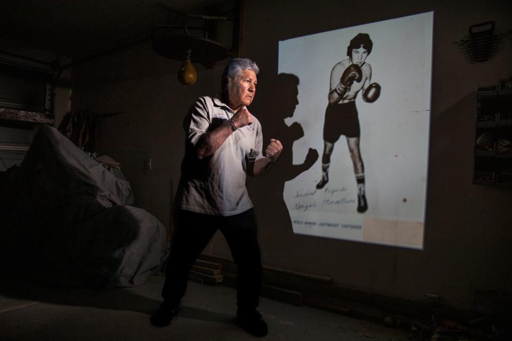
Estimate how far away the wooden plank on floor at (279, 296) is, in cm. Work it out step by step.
Edge pixels: (261, 289), (302, 299)
Actual size ≈ 32.5 cm
Size in the image = √((302 - 261)² + (299 - 289)²) = 42 px
Focal length ≈ 350 px
Distance from the camera = focal length × actual size / size in the image = 350 × 32.5 / 42 = 270.8 cm
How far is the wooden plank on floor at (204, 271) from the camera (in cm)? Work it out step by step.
Edge pixels: (191, 268), (221, 273)
Actual size ≈ 26.9 cm
Size in the image = √((221 - 191)² + (273 - 268)²) = 30 px
Distance from the camera = focal length × actual size / size in the image = 350 × 26.9 / 30 = 313.8 cm
